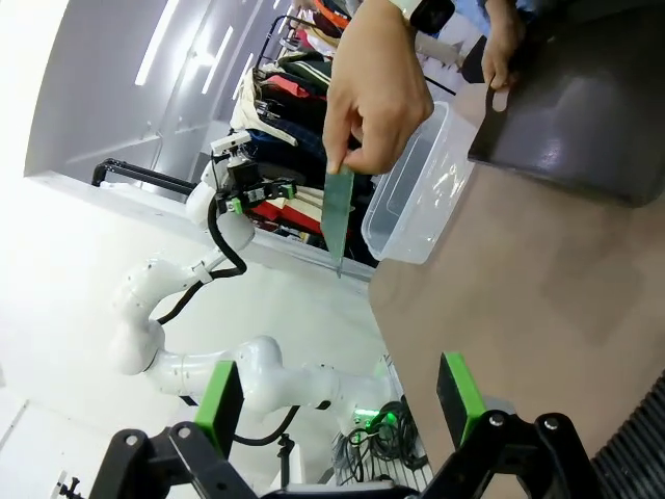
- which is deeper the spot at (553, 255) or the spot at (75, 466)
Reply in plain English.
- Ranking the spot at (553, 255) and the spot at (75, 466) by depth, the farther comes out as the spot at (75, 466).
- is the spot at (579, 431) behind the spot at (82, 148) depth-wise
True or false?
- false
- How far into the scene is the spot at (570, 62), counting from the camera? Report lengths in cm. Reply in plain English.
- The distance between the lens and the spot at (570, 62) is 39.3 cm.
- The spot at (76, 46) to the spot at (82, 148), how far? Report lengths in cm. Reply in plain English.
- The spot at (82, 148) lies at a distance from the spot at (76, 46) of about 84.4 cm.
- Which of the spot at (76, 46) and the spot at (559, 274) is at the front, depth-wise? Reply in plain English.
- Between the spot at (559, 274) and the spot at (76, 46), the nearer to the camera turns out to be the spot at (559, 274).
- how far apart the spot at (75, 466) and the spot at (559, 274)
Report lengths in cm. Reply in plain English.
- Going straight from the spot at (75, 466) to the spot at (559, 274) covers 322.4 cm.
